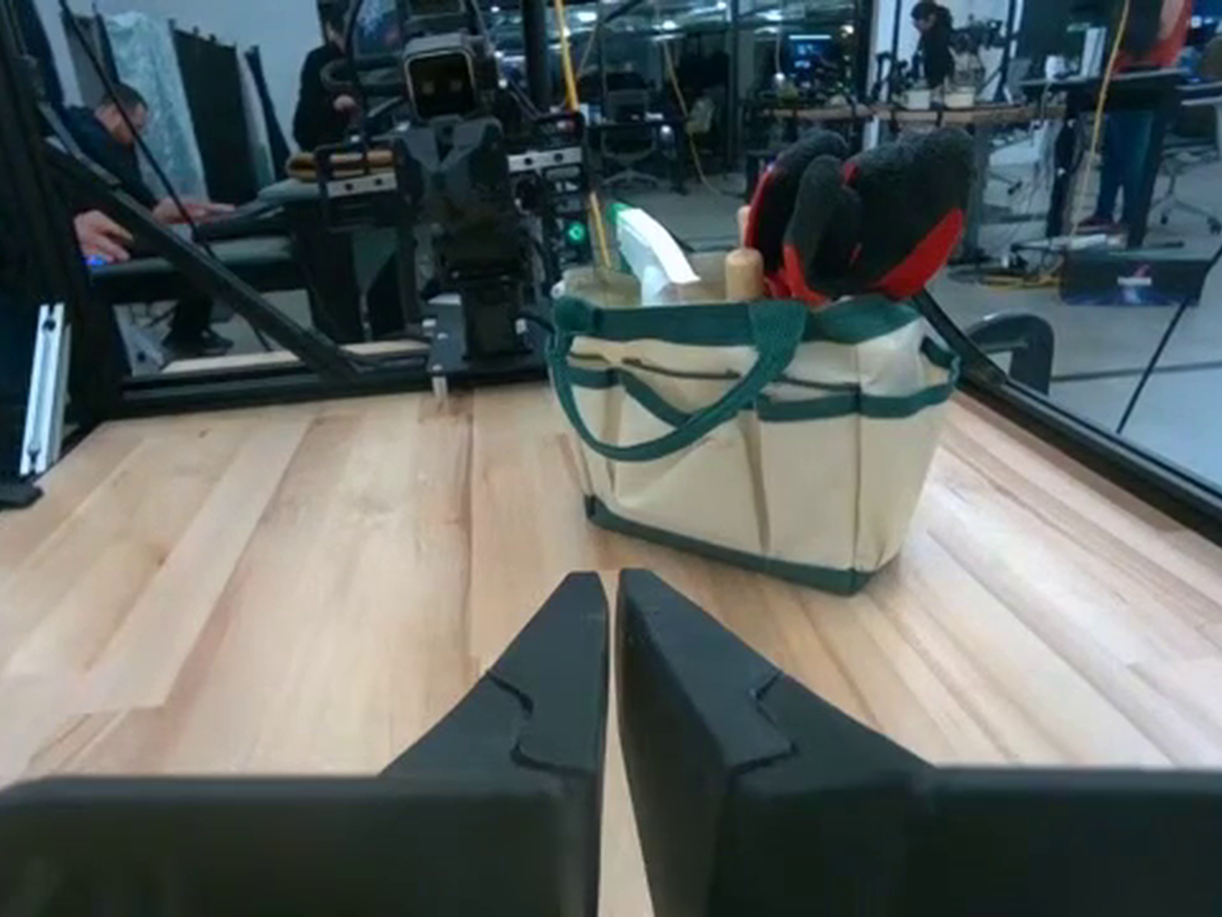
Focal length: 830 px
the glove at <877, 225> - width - 72 millimetres
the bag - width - 189 millimetres
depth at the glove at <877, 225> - 342 millimetres
